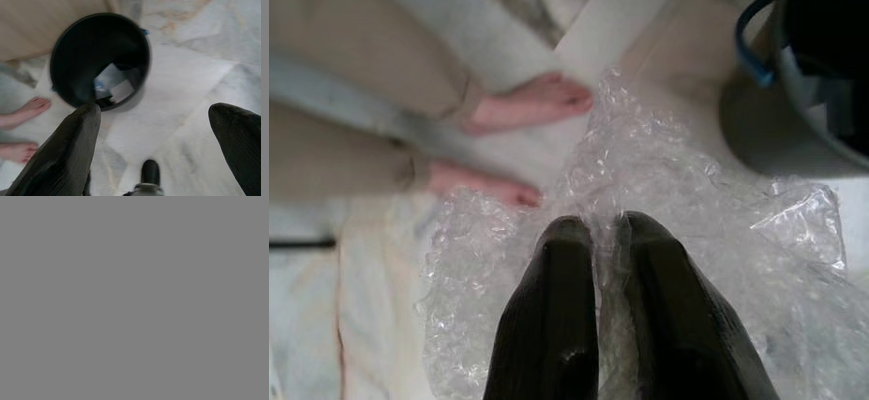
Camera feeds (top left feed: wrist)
Is the point at [43, 145] less than 8 cm away from where the picture was taken? (Y/N)
Answer:
Y
Checking: how far is the point at [41, 74] from my camera right now? Answer in a sentence.
Answer:
The point at [41, 74] appears at a camera distance of 83.3 cm.
How far does the camera sit from the point at [188, 52]? Answer in a sentence.
Answer:
The distance between the lens and the point at [188, 52] is 71.9 cm.
closer one? the point at [255, 178] / the point at [237, 21]
Answer in a sentence.
Answer:
Between the point at [255, 178] and the point at [237, 21], the one that comes first in depth is the point at [255, 178].
i need the depth for the point at [189, 171]
Answer in a sentence.
Answer:
The distance between the lens and the point at [189, 171] is 63.1 cm.
Estimate, in the real 3D scene, the distance from the point at [188, 52] to the point at [146, 158]. Answer in a sentence.
Answer:
Measured in 3D, the distance from the point at [188, 52] to the point at [146, 158] is 48.5 cm.
Estimate how far from the lens the point at [146, 158] is. Answer in a sentence.
Answer:
The range from the camera to the point at [146, 158] is 66.1 cm.
